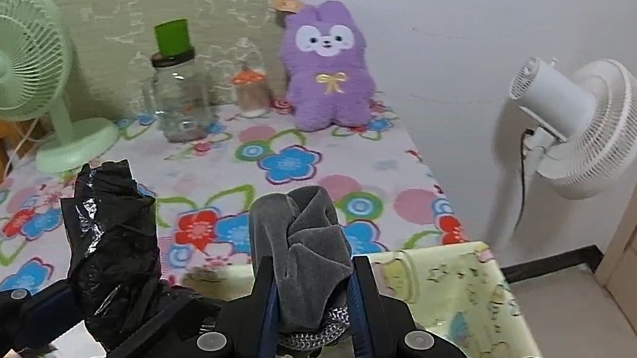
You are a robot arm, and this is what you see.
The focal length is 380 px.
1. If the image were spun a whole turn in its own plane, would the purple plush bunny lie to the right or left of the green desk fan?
right
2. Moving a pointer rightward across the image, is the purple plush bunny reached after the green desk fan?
yes
